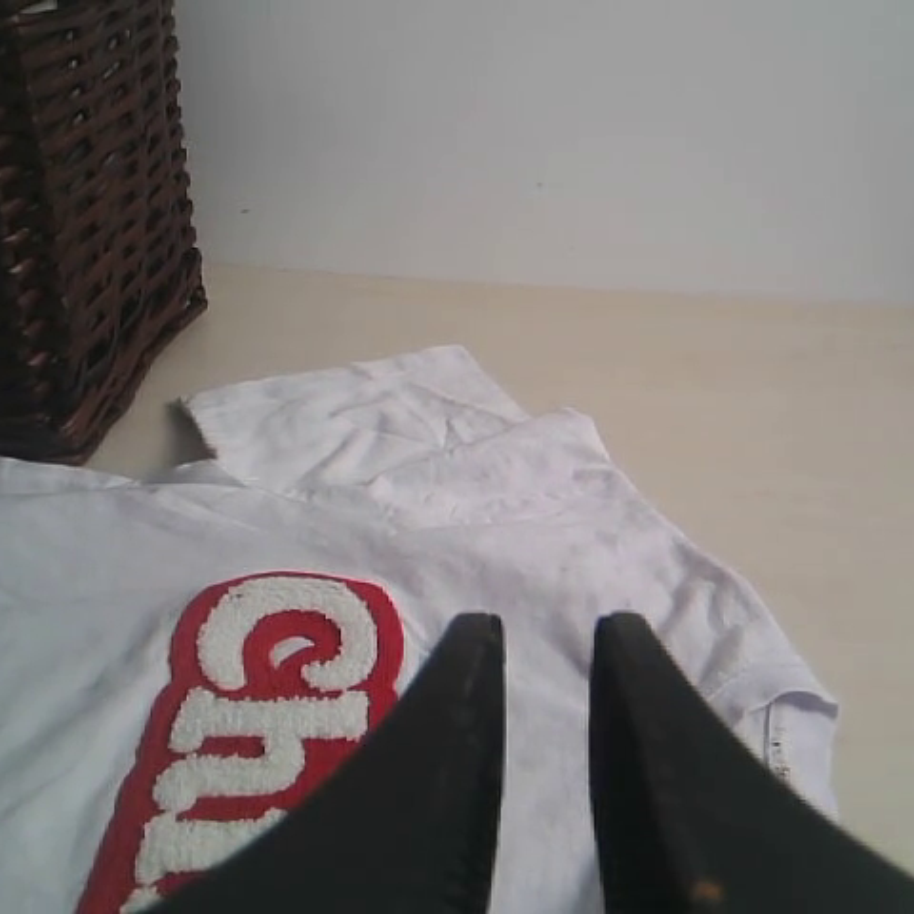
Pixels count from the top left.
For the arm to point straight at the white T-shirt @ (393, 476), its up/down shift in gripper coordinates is 121 millimetres down.
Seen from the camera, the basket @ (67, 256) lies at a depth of 425 millimetres.
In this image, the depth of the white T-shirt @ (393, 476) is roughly 475 millimetres.
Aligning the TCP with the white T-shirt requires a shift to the left.
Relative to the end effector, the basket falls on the left.
